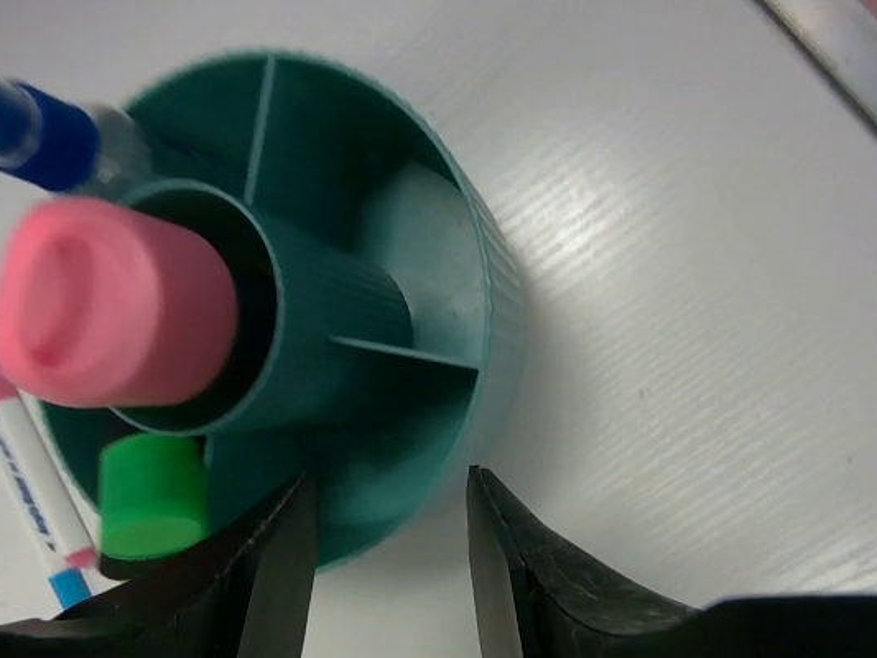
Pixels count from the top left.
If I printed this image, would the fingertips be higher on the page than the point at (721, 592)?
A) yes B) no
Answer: A)
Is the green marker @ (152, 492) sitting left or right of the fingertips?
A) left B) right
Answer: A)
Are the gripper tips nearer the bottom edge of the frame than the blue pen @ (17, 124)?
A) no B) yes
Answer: B)
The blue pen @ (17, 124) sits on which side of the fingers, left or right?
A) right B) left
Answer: B)
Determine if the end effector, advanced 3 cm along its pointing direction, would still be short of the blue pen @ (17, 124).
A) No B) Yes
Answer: B)
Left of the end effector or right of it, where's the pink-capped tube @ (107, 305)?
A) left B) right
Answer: A)
